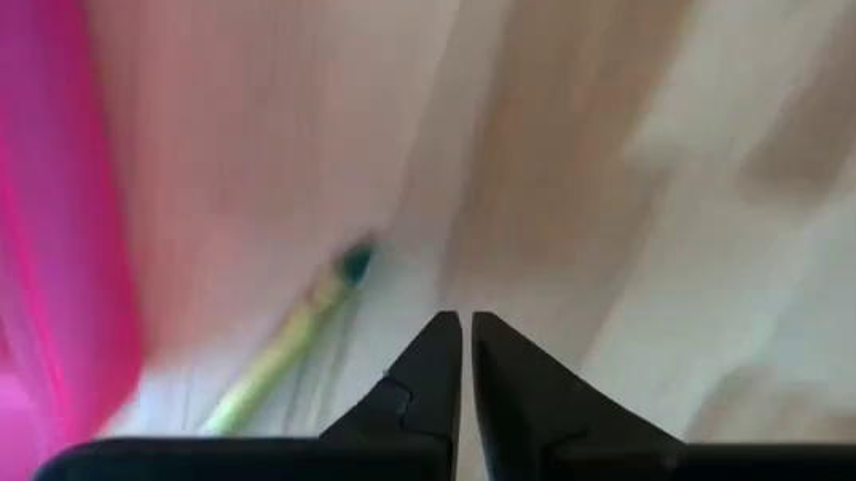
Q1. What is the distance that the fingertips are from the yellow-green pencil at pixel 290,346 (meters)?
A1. about 0.049 m

